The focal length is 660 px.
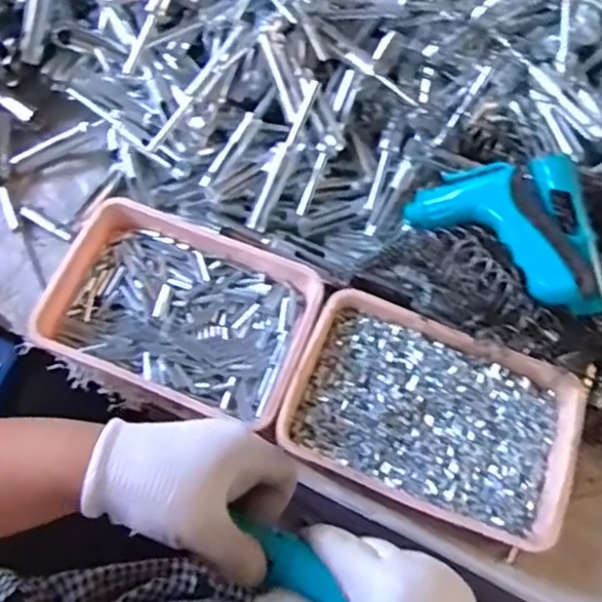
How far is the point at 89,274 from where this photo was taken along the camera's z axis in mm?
532

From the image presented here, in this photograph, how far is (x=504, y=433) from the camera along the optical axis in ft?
1.667

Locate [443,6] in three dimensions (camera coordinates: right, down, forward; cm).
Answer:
(12.2, -25.3, 56.9)

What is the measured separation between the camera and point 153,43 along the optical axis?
22.38 inches

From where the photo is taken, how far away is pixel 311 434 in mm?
491

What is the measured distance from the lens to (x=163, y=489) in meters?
0.357

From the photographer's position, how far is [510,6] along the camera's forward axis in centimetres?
54.9

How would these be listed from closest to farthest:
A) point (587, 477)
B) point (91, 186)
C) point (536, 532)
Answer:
point (536, 532), point (587, 477), point (91, 186)

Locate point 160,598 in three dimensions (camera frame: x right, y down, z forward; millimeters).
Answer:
(-122, 257, 574)

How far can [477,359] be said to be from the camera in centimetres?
51.8

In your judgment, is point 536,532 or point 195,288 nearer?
point 536,532

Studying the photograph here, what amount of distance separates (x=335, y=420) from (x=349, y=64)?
11.81 inches

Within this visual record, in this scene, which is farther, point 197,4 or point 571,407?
point 197,4

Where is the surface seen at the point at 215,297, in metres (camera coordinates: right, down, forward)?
(-0.071, -0.003, 0.543)

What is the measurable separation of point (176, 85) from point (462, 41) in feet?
0.824

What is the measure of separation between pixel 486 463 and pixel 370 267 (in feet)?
0.565

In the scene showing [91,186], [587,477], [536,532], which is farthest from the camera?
[91,186]

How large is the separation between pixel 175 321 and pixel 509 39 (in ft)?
1.188

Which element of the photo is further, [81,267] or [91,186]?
[91,186]

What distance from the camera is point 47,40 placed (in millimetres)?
584

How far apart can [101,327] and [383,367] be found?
225 mm

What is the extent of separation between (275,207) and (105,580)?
0.349m

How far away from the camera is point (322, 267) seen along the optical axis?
1.752 feet
